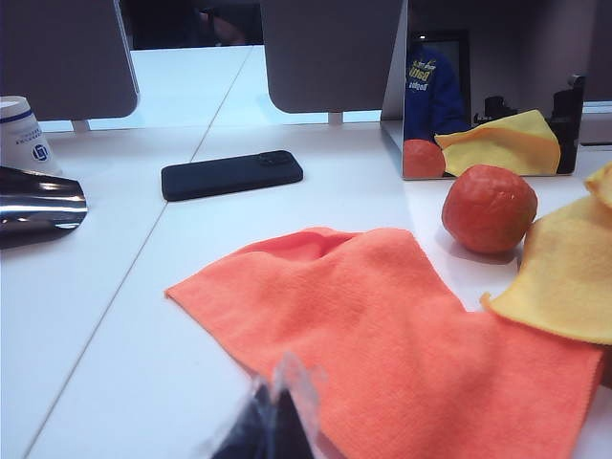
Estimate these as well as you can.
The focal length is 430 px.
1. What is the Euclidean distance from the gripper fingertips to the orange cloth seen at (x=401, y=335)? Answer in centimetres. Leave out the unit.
16
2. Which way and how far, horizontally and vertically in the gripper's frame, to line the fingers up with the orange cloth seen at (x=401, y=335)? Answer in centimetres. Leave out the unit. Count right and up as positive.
(6, -9)
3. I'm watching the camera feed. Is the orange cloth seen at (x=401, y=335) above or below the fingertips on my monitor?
above
